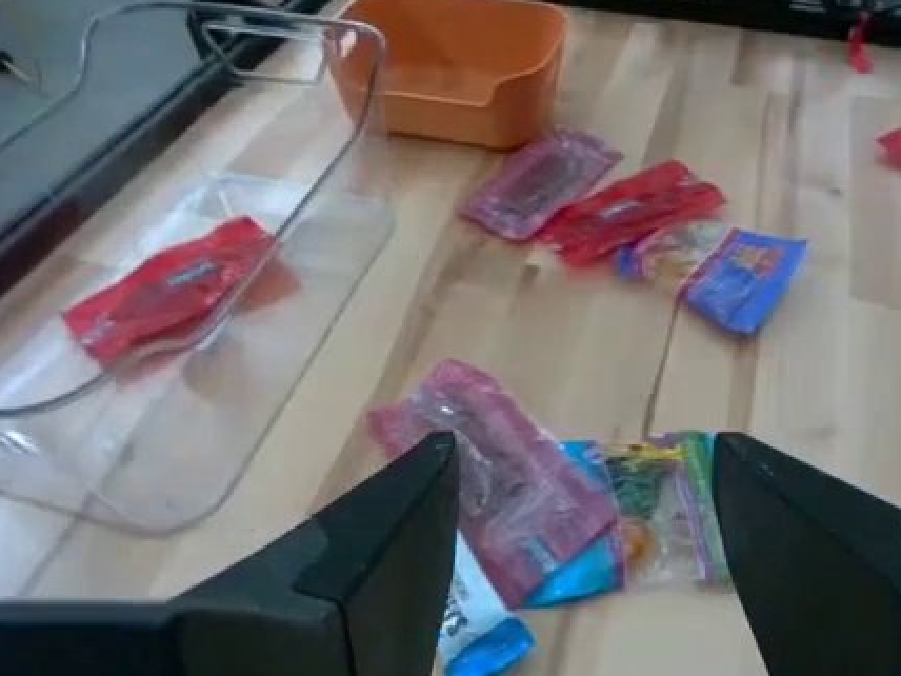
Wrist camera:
Question: What lateral offset do the fingertips have to make up to be aligned with the pink packet located at x=535, y=510 in mm? A rough figure will do. Format: JSON Count right as positive.
Answer: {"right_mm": -7}

Question: Does the robot need to move its hand up or down, as its camera sees things, to point at the pink packet located at x=535, y=510? Format: JSON
Answer: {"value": "down"}

Question: Along the approach direction, how far is the pink packet located at x=535, y=510 past the fingertips in mm? A rough figure will do. Format: JSON
Answer: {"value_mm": 142}

